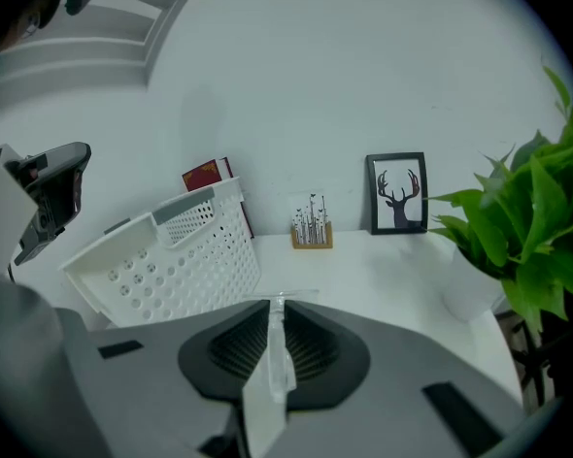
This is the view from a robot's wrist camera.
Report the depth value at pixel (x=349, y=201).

Its depth is about 39.3 cm.

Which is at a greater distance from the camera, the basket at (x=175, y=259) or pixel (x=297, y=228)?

Pixel (x=297, y=228) sits farther back.

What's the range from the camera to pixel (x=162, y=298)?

10.9 cm.

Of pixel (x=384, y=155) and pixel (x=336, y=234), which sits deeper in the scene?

Pixel (x=336, y=234) is the more distant one.

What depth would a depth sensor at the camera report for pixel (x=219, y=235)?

It's 19.5 cm away.

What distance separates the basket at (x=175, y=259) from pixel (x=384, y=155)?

It's about 45.1 cm.

